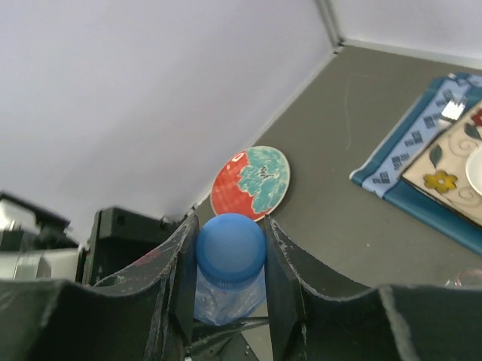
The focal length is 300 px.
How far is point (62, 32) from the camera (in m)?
0.539
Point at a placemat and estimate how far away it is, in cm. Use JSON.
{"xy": [379, 176], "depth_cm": 57.3}
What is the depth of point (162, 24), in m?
0.618
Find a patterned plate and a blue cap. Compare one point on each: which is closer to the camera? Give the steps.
Patterned plate: pixel (250, 187), depth ≈ 72.7 cm
Blue cap: pixel (230, 242), depth ≈ 12.8 cm
Comparison: 12.8 < 72.7
Closer to the camera: blue cap
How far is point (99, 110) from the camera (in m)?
0.633
